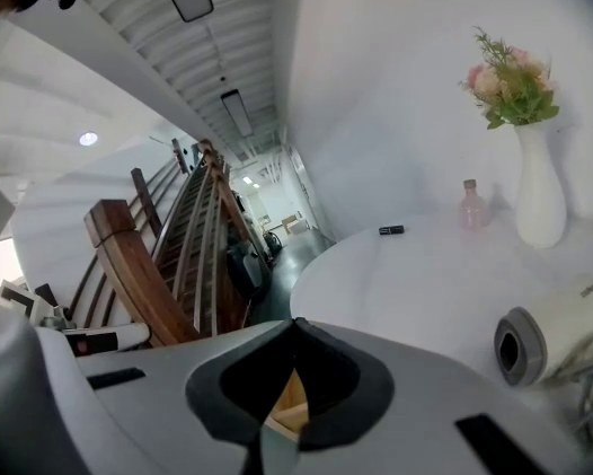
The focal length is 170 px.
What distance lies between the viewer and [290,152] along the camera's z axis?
300.6cm

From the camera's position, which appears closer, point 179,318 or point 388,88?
point 388,88

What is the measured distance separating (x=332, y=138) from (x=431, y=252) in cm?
117.4

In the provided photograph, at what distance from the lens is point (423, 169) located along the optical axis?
54.5 cm

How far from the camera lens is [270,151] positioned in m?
3.931

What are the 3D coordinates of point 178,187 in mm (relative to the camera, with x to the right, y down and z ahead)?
(-2770, -1168, 3460)

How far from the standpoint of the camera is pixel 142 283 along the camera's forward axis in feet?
1.717

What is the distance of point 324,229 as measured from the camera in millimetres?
3103

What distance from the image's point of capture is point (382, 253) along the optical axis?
1.322 ft

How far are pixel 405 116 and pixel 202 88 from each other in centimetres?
213.5

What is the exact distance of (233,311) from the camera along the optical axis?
4.677 feet

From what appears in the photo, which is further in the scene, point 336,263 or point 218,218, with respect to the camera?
point 218,218

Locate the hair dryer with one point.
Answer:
[552, 339]

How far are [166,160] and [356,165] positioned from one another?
4465 millimetres

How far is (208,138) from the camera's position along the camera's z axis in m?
2.208

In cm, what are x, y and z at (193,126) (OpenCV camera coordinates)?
(-133.8, -143.5, 178.2)

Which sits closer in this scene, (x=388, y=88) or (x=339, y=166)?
(x=388, y=88)

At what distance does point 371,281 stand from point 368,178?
848 mm
